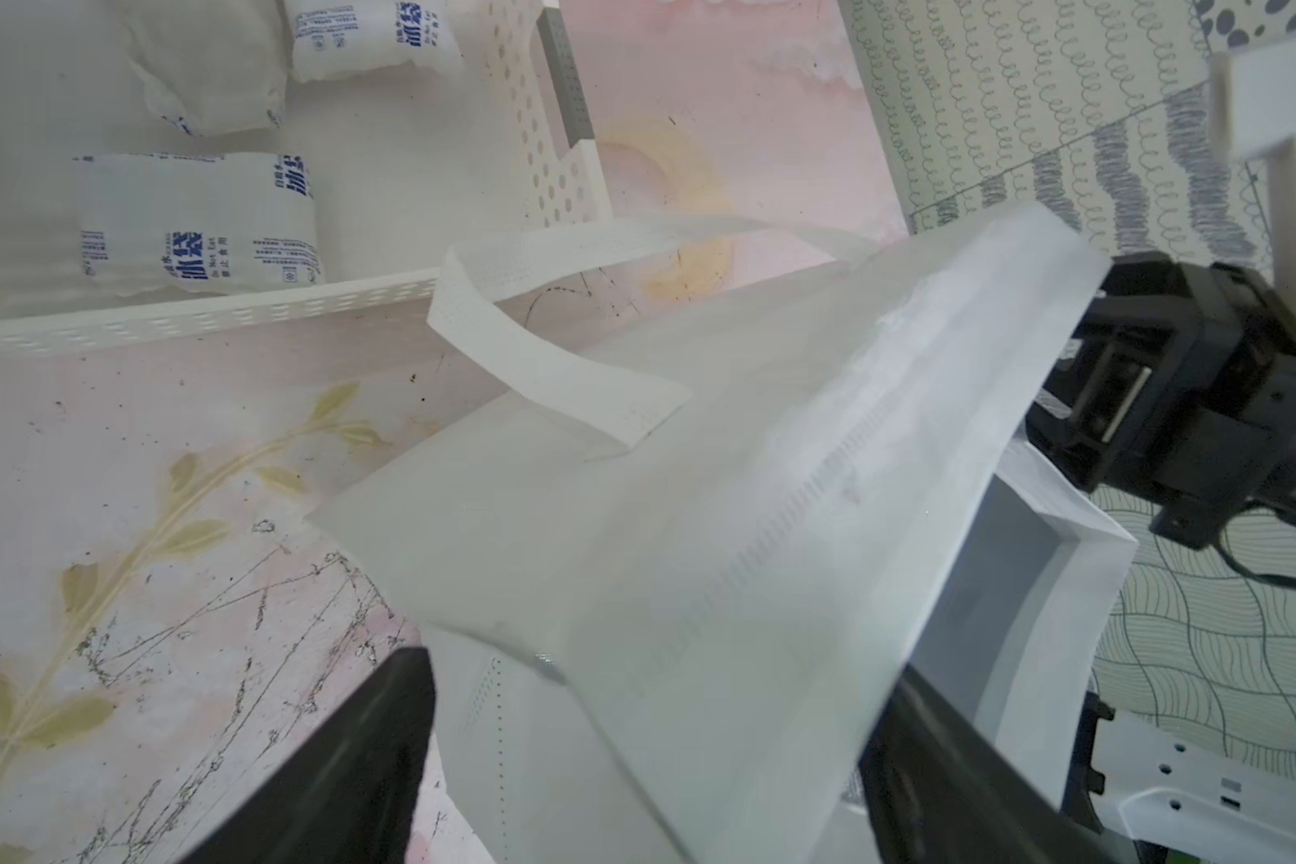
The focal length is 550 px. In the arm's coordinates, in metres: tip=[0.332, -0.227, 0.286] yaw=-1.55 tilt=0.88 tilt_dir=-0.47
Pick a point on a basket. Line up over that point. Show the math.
Basket: pixel (6, 82)
Going straight down, the gripper lands at: (412, 574)
Gap right in the image ≈ -0.210 m
Gap up in the image ≈ 0.217 m
Image right, in the arm's axes = (cos(yaw), sin(yaw)) = (cos(-1.55), sin(-1.55)) = (0.021, -1.000)
Image up, in the arm's axes = (-sin(yaw), cos(yaw)) = (1.000, 0.021)
Move = gap right × image right + gap up × image up = -0.210 × (0.021, -1.000) + 0.217 × (1.000, 0.021) = (0.213, 0.215) m
New position = tip + move = (0.332, -0.227) + (0.213, 0.215) = (0.545, -0.012) m
Distance to move = √(0.213² + 0.215²) = 0.303 m
Lined up before moving (within 0.02 m)? 0.303 ≥ 0.02, so no
